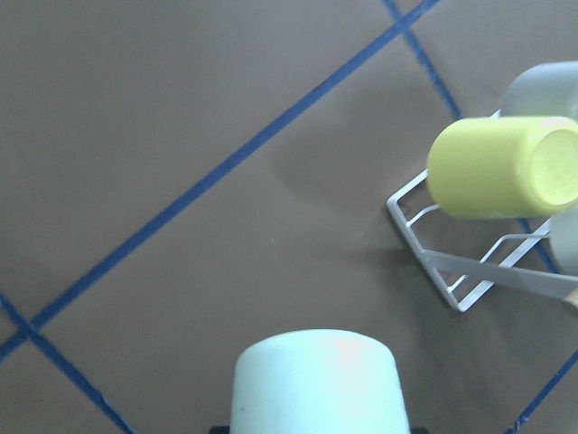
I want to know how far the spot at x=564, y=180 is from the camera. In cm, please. 25
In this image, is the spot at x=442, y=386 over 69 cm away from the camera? Nope.
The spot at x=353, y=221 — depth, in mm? 382
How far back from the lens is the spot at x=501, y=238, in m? 0.42
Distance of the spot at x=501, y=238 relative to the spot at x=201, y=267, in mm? 296
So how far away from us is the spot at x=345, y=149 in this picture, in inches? 15
